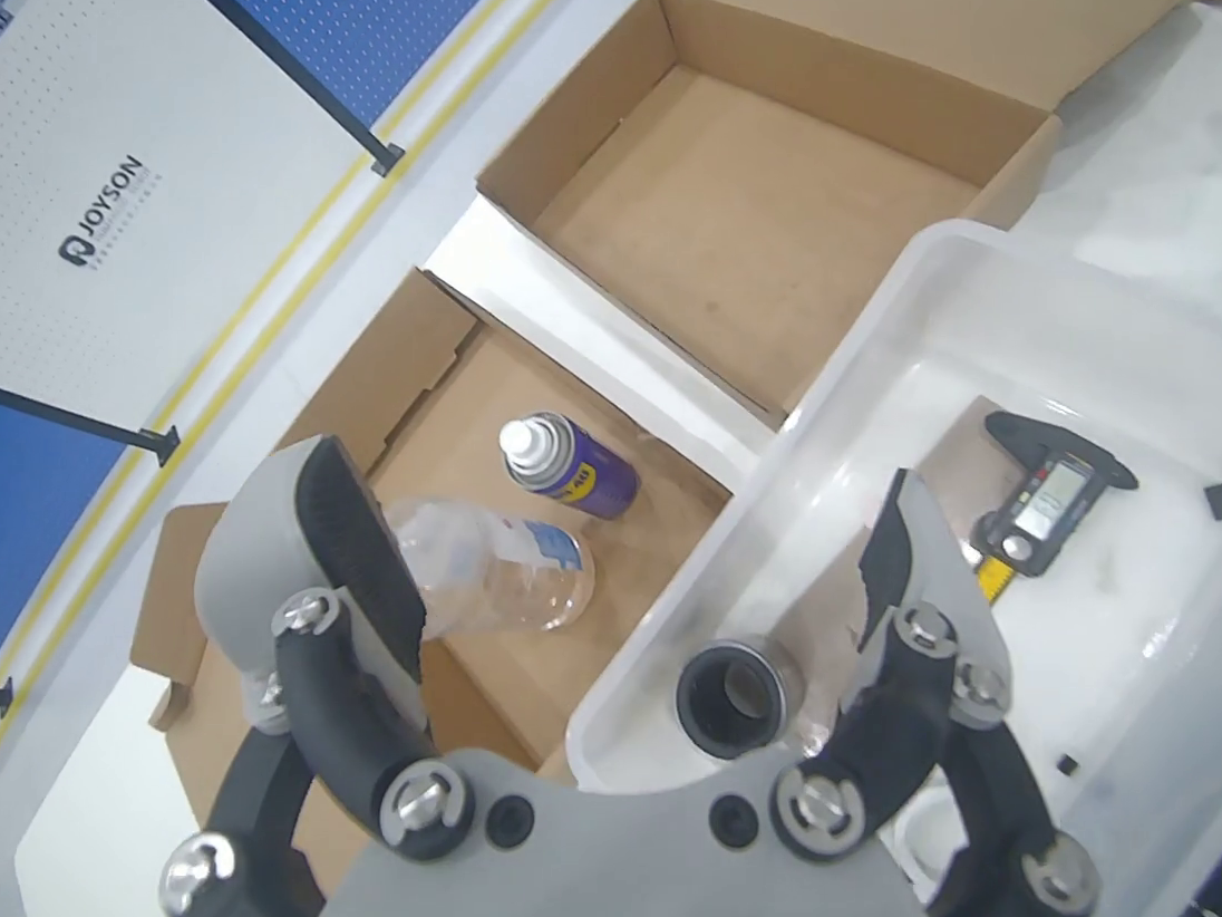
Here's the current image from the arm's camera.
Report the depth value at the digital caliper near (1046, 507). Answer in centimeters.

Around 25.3 centimeters

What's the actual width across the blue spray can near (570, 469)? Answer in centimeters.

Around 4.1 centimeters

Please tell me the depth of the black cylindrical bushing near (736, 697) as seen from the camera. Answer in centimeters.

Around 28.2 centimeters

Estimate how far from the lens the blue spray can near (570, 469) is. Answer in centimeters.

Around 27.8 centimeters

